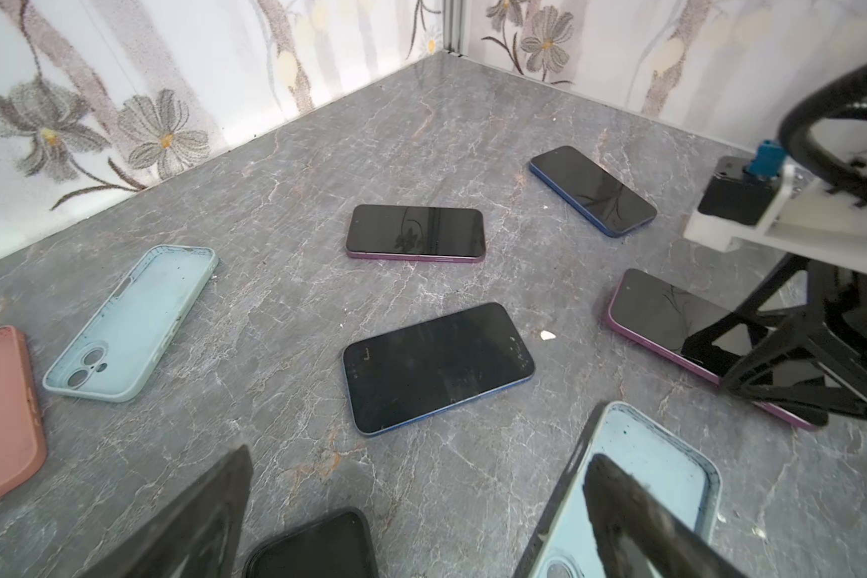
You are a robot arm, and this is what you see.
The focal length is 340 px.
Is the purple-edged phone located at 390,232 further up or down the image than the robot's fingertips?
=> Up
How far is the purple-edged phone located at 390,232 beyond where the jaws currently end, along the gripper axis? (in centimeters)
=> 27.7 cm
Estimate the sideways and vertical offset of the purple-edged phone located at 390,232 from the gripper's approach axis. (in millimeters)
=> Left 23 mm and down 37 mm
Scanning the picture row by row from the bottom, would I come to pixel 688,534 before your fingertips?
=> Yes
